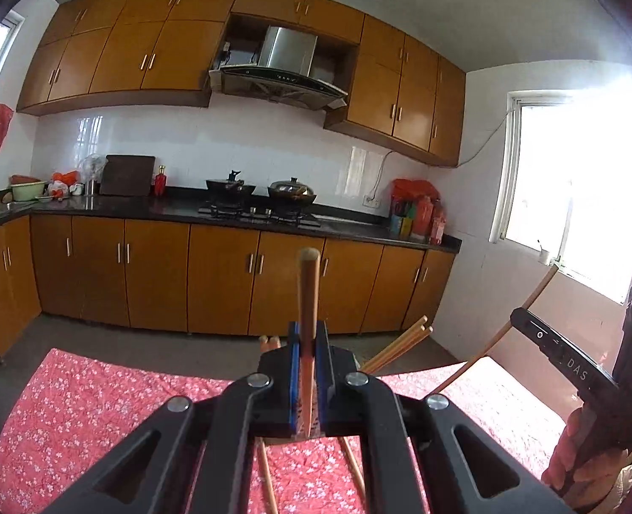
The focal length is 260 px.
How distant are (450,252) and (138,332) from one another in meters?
2.328

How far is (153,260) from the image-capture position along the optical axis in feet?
3.984

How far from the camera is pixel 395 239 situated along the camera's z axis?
5.700ft

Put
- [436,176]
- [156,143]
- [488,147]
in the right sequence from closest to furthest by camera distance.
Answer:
[156,143], [488,147], [436,176]

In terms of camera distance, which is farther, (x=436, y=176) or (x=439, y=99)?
(x=436, y=176)

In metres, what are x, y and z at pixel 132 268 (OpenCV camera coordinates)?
(-1.007, 0.055, 1.180)

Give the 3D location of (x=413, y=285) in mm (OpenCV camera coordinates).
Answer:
(732, 212, 1863)

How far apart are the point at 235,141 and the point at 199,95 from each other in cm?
47.0

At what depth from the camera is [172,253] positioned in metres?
1.243

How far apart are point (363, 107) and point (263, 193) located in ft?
3.129

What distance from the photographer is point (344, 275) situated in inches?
64.52

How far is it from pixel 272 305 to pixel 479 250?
157.3cm

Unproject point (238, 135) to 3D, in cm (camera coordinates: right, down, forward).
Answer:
(-55.3, -87.8, 167.7)

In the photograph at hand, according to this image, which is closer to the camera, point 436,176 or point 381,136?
point 381,136

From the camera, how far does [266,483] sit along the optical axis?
0.831 ft

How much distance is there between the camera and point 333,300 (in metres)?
1.675

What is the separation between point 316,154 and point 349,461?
1940 mm

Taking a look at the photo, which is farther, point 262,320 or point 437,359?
point 437,359

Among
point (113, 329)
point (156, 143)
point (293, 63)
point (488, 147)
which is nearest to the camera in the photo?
point (113, 329)

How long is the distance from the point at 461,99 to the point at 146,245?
8.720 ft

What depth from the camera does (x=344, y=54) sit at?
154.0 centimetres

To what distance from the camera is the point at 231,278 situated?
1.402 metres

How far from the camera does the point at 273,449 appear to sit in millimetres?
319
